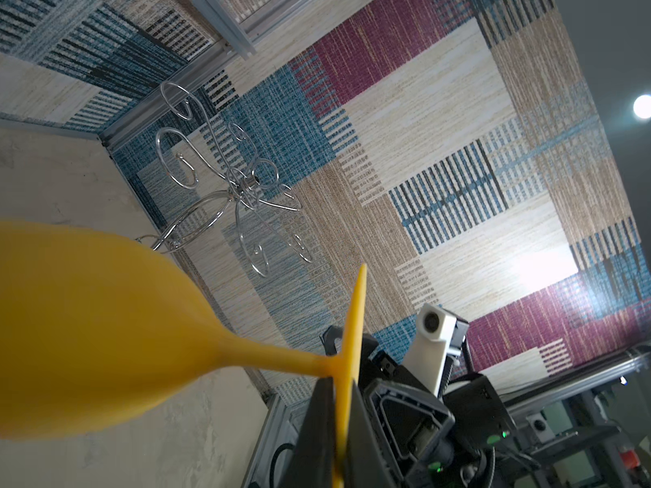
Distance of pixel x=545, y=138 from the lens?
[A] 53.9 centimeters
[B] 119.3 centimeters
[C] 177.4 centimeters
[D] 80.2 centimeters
A

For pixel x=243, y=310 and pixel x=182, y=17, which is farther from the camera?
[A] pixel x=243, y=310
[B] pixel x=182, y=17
A

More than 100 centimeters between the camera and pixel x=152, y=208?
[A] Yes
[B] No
B

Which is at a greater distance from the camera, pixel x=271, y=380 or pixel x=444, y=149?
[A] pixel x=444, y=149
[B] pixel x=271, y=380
B

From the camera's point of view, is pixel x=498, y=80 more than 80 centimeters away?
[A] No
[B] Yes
A

